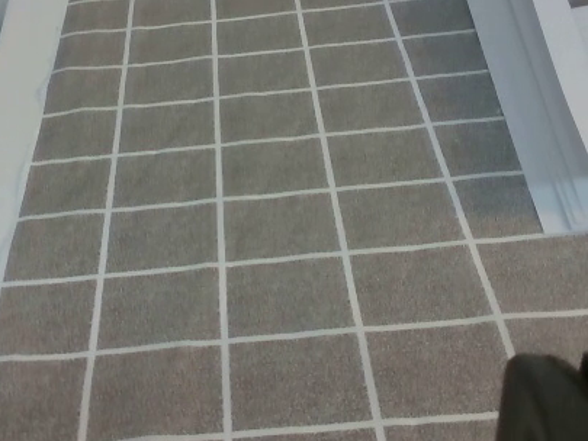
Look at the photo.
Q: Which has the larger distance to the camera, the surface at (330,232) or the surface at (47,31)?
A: The surface at (47,31)
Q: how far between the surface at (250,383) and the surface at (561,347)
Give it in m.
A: 0.111 meters
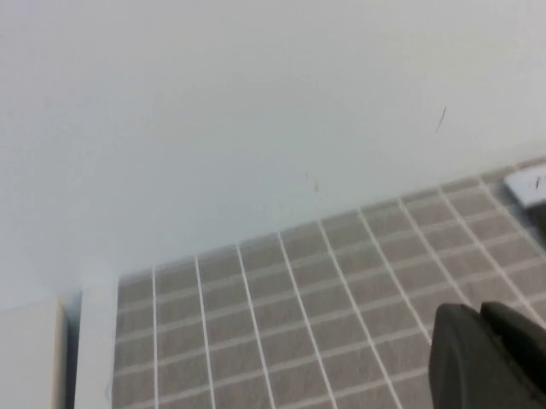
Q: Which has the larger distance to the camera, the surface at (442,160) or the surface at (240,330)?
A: The surface at (442,160)
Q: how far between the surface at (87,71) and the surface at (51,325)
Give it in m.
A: 0.288 meters
